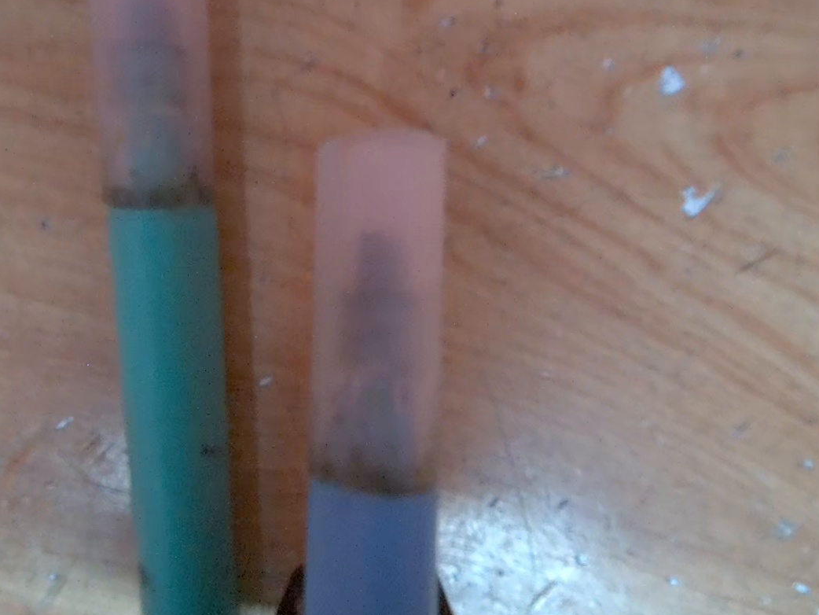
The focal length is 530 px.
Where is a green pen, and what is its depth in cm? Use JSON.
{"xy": [173, 511], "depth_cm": 8.1}
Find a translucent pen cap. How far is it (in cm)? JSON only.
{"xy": [167, 52], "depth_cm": 7.2}
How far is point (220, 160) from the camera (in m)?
0.08
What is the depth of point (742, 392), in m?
0.09
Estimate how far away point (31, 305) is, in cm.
8.6
